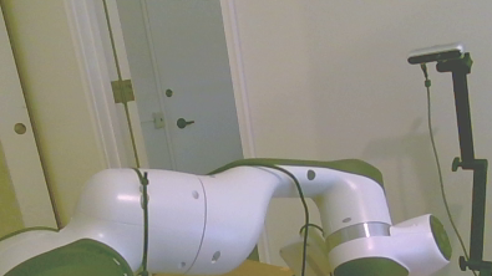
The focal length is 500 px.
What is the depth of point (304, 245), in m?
0.783
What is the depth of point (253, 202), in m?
0.520
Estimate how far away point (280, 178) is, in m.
0.590
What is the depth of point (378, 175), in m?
0.689
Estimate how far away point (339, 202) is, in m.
0.653
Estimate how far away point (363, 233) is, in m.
0.627
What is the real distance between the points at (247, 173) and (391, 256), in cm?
21.9
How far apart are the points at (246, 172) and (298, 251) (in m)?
0.278
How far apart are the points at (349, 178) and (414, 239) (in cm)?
11.6
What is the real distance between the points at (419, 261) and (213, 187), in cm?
31.0
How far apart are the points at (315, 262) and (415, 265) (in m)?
0.182
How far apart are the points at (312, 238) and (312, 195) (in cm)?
12.1
